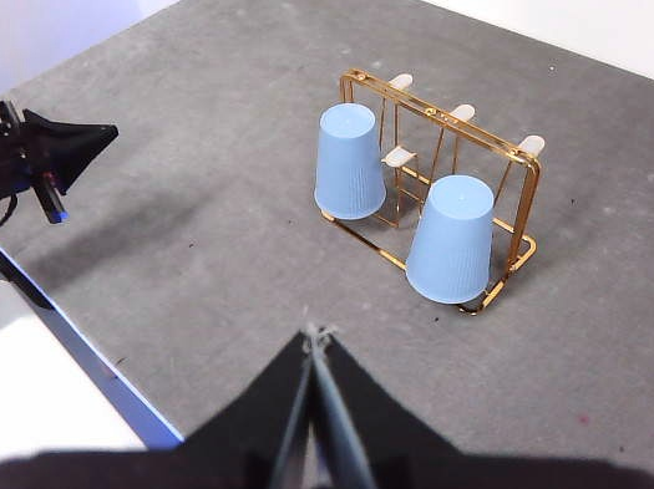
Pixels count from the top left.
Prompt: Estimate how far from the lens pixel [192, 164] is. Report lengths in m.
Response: 0.743 metres

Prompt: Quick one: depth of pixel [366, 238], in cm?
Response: 65.2 centimetres

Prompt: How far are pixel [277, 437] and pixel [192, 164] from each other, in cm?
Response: 69.4 centimetres

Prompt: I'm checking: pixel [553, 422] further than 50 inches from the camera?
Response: no

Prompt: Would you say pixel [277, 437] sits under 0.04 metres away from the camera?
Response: no

